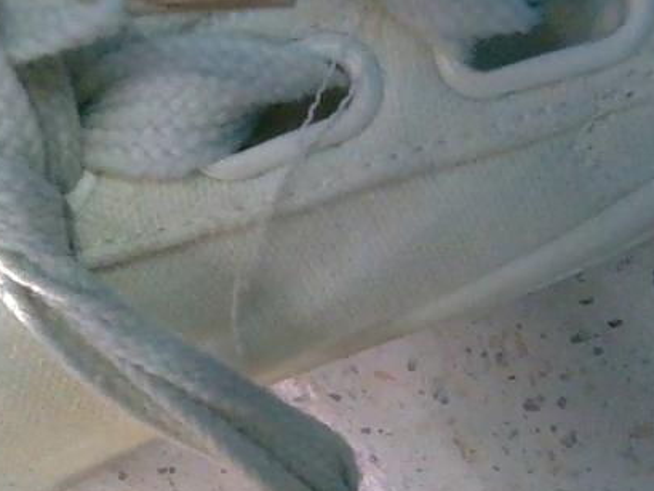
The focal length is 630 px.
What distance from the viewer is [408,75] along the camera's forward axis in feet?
0.234

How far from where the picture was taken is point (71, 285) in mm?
66

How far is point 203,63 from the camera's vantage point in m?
0.069

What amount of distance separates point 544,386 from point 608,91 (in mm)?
69

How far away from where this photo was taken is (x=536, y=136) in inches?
2.91

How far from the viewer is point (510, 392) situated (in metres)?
0.125

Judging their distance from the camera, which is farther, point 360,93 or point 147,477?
point 147,477

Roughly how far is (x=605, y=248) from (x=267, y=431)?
51 millimetres

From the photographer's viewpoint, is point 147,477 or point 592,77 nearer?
point 592,77

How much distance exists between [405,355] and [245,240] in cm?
6.7

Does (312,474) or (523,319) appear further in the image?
(523,319)

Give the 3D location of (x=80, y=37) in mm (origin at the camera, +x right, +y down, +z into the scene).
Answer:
(-25, -21, 65)

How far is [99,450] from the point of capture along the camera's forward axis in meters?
0.084

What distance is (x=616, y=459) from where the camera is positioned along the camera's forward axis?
119mm

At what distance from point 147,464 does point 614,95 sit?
0.134 metres

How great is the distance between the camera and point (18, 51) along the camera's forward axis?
6.3 centimetres

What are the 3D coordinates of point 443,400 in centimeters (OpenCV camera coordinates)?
(2.5, 3.3, 12.9)
